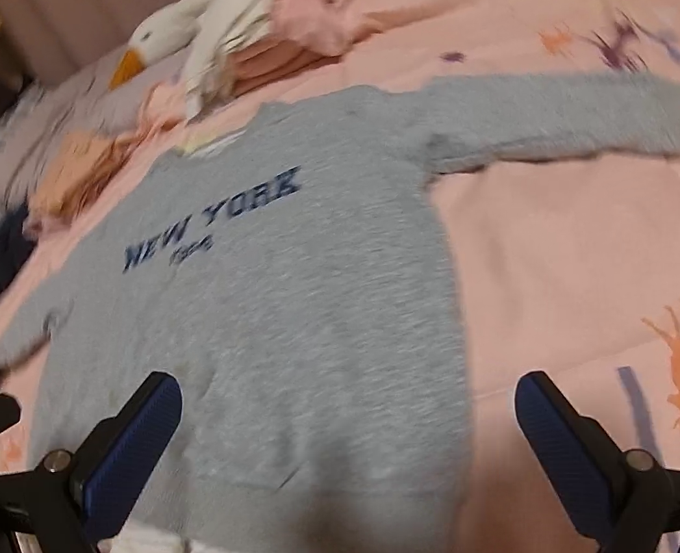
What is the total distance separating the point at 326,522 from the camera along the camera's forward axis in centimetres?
16.2

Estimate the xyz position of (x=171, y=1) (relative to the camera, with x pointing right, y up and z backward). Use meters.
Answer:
(-0.620, 0.982, -1.092)

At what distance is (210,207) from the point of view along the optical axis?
36.5cm

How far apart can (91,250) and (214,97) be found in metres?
0.303

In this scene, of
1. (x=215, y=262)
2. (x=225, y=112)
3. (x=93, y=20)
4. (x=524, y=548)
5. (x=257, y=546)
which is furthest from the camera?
(x=93, y=20)

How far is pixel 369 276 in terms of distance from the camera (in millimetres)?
246

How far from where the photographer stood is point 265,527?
16.9 centimetres

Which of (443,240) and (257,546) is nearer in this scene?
(257,546)

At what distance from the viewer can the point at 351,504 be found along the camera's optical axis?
6.44 inches

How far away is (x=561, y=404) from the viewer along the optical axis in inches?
3.27

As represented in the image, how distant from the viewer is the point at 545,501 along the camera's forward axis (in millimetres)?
139

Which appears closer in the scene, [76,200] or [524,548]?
[524,548]

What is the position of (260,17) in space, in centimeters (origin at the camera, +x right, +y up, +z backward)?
(-10.8, 33.6, -43.4)

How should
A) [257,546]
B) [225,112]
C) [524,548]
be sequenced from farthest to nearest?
[225,112]
[257,546]
[524,548]

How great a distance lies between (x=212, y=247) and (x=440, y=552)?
0.282 m

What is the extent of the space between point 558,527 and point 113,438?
0.565 ft

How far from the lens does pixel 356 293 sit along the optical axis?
24.2cm

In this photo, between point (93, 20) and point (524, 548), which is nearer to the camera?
point (524, 548)

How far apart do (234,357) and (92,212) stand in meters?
0.433

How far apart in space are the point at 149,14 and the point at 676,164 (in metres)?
1.584

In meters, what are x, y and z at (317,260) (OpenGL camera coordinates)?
(-0.015, 0.011, -0.271)

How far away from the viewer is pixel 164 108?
23.21 inches

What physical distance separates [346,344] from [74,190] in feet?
1.921
